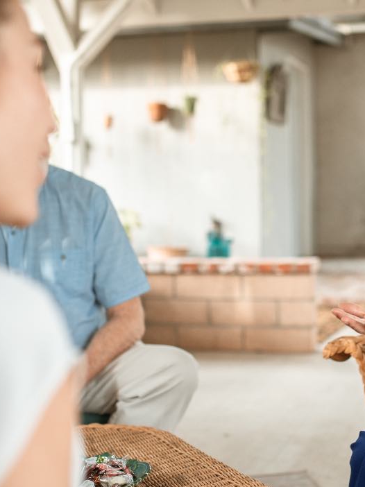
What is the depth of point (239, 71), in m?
7.72
